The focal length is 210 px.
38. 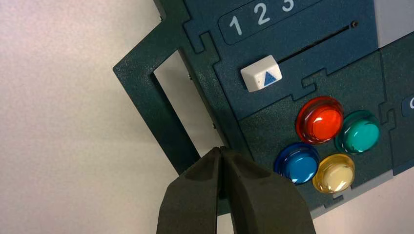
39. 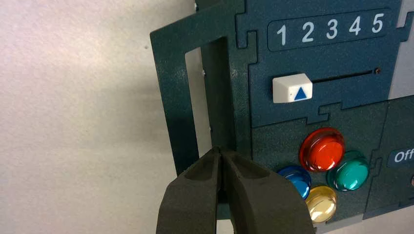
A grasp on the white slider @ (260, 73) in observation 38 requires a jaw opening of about 1.9 cm.
